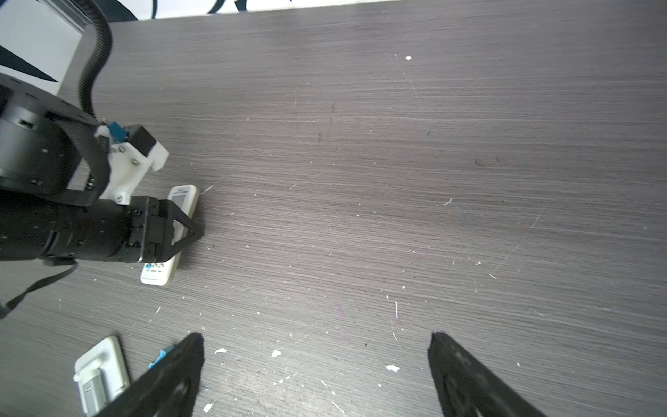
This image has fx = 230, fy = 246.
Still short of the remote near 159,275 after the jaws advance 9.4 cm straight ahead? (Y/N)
Y
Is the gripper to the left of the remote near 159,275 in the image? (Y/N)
N
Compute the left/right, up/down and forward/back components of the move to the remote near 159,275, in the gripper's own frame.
left by 20.6 cm / down by 12.2 cm / forward by 18.0 cm
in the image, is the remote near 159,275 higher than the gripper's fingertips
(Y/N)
Y
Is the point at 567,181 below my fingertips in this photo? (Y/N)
N
